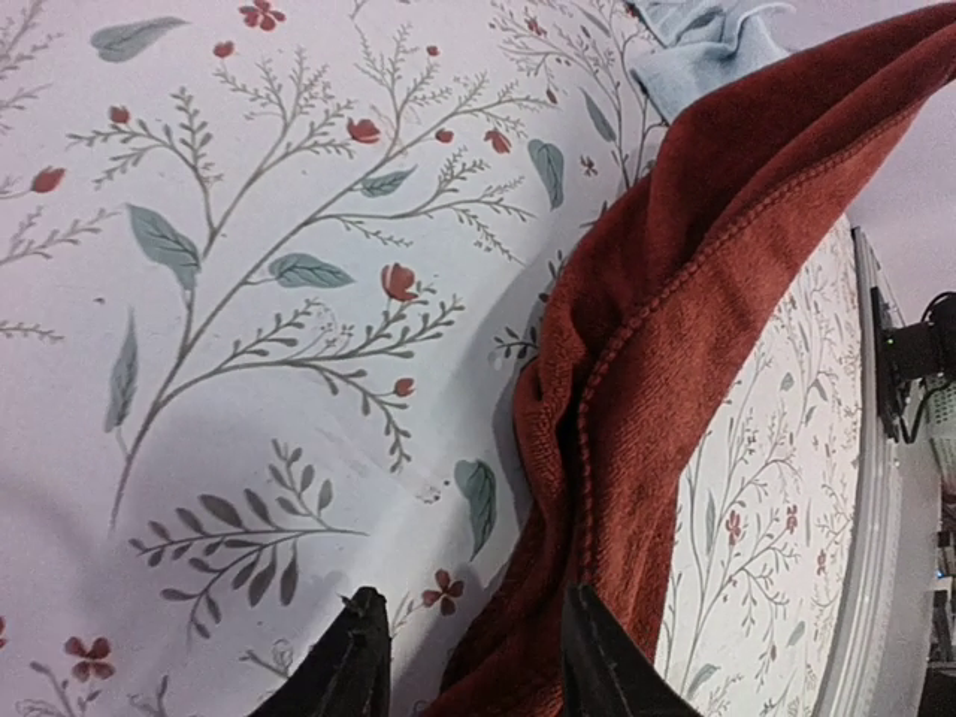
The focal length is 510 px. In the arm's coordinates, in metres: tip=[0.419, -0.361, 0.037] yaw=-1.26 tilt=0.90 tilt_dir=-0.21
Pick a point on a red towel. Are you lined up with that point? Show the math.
Red towel: at (665, 298)
Where the gripper would land if lowered straight down: (402, 585)
Error right in the image ≈ 0.067 m
Error up in the image ≈ 0.082 m
Image right, in the arm's axes = (cos(yaw), sin(yaw)) = (cos(-1.26), sin(-1.26)) = (0.306, -0.952)
Image up, in the arm's axes = (-sin(yaw), cos(yaw)) = (0.952, 0.306)
Move = error right × image right + error up × image up = 0.067 × (0.306, -0.952) + 0.082 × (0.952, 0.306) = (0.099, -0.039) m
Goal = tip + move = (0.419, -0.361) + (0.099, -0.039) = (0.518, -0.400) m
Length of the move = √(0.099² + (-0.039)²) = 0.106 m
Lined up (within 0.02 m)? 0.106 ≥ 0.02, so no
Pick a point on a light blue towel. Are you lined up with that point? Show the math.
Light blue towel: at (714, 41)
Where the gripper would land if lowered straight down: (402, 585)
Error right in the image ≈ 0.227 m
Error up in the image ≈ 0.349 m
Image right, in the arm's axes = (cos(yaw), sin(yaw)) = (cos(-1.26), sin(-1.26)) = (0.306, -0.952)
Image up, in the arm's axes = (-sin(yaw), cos(yaw)) = (0.952, 0.306)
Move = error right × image right + error up × image up = 0.227 × (0.306, -0.952) + 0.349 × (0.952, 0.306) = (0.402, -0.109) m
Goal = tip + move = (0.419, -0.361) + (0.402, -0.109) = (0.821, -0.470) m
Length of the move = √(0.402² + (-0.109)²) = 0.417 m
Lined up (within 0.02 m)? 0.417 ≥ 0.02, so no
